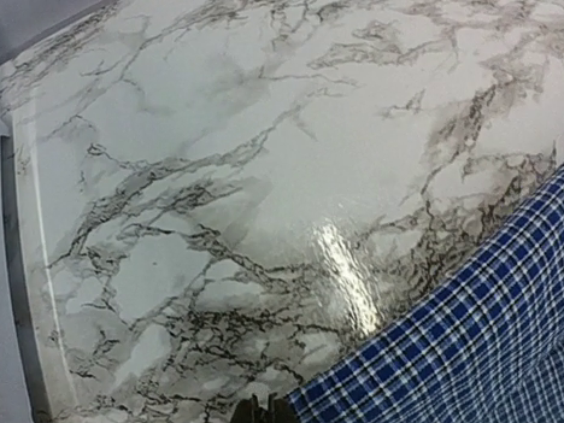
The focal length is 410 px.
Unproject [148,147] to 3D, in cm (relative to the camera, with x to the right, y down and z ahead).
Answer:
(-8.1, -3.9, 23.6)

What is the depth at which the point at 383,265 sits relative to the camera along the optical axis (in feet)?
0.648

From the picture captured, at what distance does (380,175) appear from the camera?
0.706ft

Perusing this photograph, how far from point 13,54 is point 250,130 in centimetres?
25.0

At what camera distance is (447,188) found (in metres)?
0.208

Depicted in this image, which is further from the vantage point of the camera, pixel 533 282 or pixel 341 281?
pixel 341 281

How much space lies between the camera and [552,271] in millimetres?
122

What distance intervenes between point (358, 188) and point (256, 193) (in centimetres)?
5.5

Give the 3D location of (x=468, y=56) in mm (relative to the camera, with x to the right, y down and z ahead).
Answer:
(126, -103, 240)

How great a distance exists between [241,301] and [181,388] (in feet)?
0.176

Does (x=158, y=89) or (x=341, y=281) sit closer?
(x=341, y=281)

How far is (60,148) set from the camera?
245 mm

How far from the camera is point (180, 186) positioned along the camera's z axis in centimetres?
22.4

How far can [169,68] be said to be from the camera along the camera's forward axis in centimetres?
25.9

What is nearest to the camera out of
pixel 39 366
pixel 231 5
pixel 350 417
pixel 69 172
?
pixel 350 417

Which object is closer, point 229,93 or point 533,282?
point 533,282

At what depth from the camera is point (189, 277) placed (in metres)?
0.205

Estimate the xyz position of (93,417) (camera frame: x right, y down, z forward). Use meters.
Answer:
(-0.099, 0.110, 0.181)

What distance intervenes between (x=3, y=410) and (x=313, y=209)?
18.6cm

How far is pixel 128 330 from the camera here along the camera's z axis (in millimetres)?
197

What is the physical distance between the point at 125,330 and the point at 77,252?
0.187ft

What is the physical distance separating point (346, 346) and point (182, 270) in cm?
9.2

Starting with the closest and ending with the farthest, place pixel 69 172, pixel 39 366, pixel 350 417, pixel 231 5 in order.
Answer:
pixel 350 417 → pixel 39 366 → pixel 69 172 → pixel 231 5
